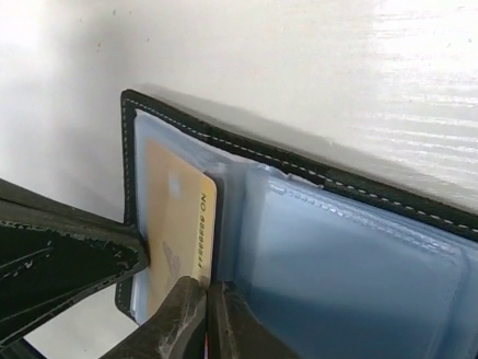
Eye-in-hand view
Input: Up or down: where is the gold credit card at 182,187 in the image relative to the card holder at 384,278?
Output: up
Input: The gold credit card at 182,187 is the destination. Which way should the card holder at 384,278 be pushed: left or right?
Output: left
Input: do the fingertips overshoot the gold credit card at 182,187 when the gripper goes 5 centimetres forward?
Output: yes
